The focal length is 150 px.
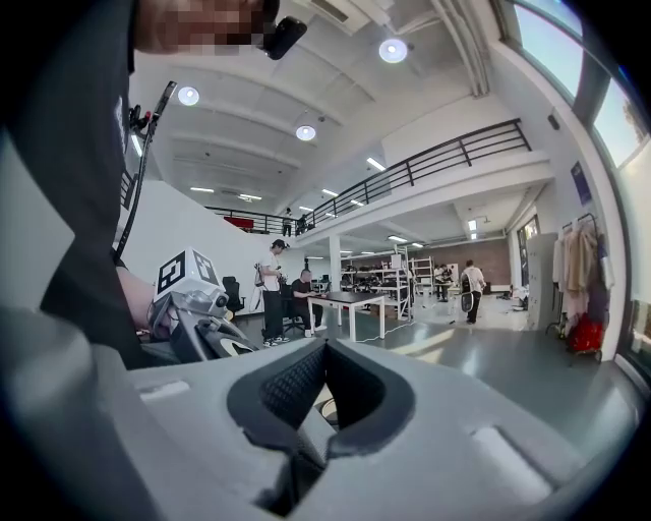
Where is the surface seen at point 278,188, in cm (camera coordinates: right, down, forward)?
(-247.2, -349.1, 694.7)

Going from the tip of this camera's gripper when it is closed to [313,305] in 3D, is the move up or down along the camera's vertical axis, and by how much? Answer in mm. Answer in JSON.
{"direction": "down", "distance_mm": 800}

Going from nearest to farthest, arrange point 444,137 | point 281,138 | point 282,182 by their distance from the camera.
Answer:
point 444,137 → point 281,138 → point 282,182

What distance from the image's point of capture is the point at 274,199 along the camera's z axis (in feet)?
25.47

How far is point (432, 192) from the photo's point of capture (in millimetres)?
2324

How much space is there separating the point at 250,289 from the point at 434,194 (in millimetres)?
4575

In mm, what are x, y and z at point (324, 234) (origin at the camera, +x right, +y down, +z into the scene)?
(-107, -776, 4679)

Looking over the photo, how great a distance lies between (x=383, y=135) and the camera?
10.559 ft

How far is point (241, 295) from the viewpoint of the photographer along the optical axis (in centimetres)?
348.5

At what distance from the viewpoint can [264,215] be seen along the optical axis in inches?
209.29

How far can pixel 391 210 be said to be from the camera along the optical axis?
300.5 centimetres

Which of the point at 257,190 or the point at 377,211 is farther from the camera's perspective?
the point at 257,190

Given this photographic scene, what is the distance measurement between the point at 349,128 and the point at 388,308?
520.9 cm

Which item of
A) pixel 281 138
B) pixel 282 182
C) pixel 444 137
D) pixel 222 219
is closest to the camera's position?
pixel 444 137

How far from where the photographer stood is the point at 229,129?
3579mm

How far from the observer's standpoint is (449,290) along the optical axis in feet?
11.44

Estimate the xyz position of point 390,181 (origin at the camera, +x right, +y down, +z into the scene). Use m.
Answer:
(1.403, -1.780, 3.137)

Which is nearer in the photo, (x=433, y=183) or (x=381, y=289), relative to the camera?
(x=433, y=183)

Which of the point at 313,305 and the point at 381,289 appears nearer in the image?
the point at 313,305

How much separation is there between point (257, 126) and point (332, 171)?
291.0 cm

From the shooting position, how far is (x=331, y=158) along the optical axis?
452.6 centimetres

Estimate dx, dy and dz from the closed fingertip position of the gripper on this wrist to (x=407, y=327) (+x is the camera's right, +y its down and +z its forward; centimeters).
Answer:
(144.2, 117.7, 237.5)

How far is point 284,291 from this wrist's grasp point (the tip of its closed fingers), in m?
2.91

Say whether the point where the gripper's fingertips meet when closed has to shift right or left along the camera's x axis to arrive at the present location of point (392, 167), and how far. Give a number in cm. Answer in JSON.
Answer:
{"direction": "right", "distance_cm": 145.3}

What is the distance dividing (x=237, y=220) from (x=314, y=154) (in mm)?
3716

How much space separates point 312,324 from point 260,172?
6369 millimetres

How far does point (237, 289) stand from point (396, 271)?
3.54 metres
